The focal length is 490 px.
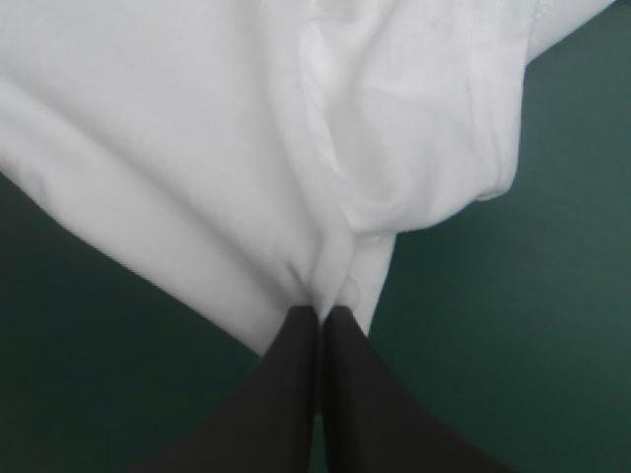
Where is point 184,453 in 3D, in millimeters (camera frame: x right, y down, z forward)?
(-16, 30, 62)

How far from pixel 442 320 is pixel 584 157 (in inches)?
3.34

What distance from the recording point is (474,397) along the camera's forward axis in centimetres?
21.0

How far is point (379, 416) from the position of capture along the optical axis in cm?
7.4

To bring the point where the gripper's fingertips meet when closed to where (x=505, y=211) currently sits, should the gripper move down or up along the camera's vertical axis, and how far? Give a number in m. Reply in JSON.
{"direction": "up", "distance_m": 0.033}

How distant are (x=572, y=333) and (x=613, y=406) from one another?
0.035m

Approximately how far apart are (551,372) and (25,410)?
0.254 metres

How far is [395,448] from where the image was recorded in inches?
2.55

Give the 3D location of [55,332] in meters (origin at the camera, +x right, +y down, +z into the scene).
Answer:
(-0.127, 0.058, 0.241)

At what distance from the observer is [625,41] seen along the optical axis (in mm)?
178

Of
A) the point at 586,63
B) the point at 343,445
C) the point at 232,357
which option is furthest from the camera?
the point at 232,357

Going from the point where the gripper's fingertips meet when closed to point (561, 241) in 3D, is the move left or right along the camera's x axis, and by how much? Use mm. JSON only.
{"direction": "right", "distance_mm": 95}

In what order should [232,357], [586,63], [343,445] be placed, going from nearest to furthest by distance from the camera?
[343,445]
[586,63]
[232,357]

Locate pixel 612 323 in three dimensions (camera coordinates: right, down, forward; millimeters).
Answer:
(118, 43, 194)

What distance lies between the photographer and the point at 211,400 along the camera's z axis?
0.233 m

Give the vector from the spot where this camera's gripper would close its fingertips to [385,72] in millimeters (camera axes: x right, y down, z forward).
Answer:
(21, -78, 36)

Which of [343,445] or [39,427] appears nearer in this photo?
[343,445]

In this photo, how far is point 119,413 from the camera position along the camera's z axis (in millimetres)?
246

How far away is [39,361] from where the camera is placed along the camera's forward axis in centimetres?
24.6

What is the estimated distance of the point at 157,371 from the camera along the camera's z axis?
235 mm

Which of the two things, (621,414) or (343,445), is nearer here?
(343,445)

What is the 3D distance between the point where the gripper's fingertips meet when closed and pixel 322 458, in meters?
0.133

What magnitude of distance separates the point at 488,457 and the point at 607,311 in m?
0.161

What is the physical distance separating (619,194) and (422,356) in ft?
0.329

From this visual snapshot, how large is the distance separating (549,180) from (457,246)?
4.3 cm

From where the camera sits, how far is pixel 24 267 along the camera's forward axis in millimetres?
237

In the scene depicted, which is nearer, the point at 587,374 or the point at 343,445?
the point at 343,445
